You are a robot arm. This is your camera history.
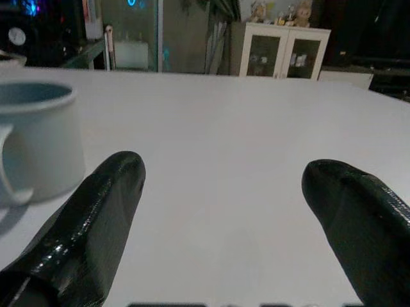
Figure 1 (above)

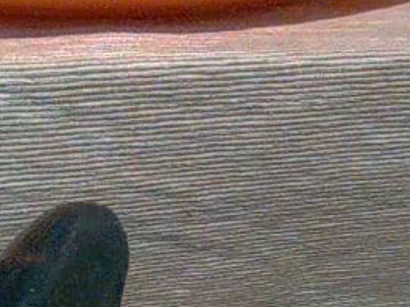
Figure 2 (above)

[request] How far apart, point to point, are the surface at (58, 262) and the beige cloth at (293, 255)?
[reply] 11.3cm
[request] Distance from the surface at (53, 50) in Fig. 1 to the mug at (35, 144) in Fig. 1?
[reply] 92.3cm
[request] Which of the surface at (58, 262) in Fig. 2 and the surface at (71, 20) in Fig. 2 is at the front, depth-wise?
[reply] The surface at (58, 262) in Fig. 2
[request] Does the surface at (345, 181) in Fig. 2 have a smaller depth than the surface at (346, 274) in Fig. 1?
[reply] No
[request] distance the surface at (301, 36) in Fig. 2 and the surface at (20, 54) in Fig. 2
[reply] 7.0cm
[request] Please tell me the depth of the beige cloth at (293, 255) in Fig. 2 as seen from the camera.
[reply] 18.2cm
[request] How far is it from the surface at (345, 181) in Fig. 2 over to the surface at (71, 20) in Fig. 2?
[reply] 8.4cm
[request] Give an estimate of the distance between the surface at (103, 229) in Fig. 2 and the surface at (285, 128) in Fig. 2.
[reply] 7.8cm
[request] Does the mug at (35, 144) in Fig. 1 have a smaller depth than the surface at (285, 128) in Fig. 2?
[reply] No
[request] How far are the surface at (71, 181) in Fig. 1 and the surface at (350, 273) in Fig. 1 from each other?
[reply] 22.1cm
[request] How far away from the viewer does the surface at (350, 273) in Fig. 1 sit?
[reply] 7.9cm
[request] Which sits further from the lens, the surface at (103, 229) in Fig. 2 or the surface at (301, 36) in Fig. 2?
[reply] The surface at (301, 36) in Fig. 2
